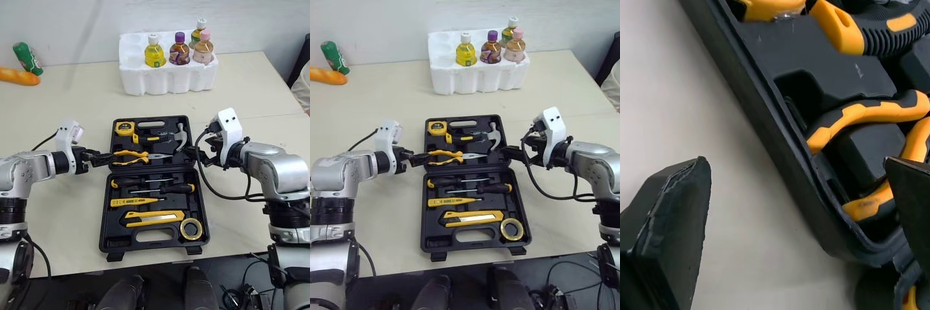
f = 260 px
what is distance of the pliers @ 869,115 to the camera
121mm.
How far back from the lens is the point at 825,20?
131mm.
Using depth, how far is the point at 825,20 from the pliers @ 869,115?
56mm.
Determine whether the point at 756,256 is located at a distance greater than 70mm from the camera.
Yes.
Identify the one closer to the camera: the point at 776,229 or the point at 664,192.
The point at 664,192.
What distance separates the point at 801,39 from the camera?
121mm.
Range to the point at 792,51?
116mm.
Next, the distance between the point at 792,51 and the point at 756,256.
91mm.
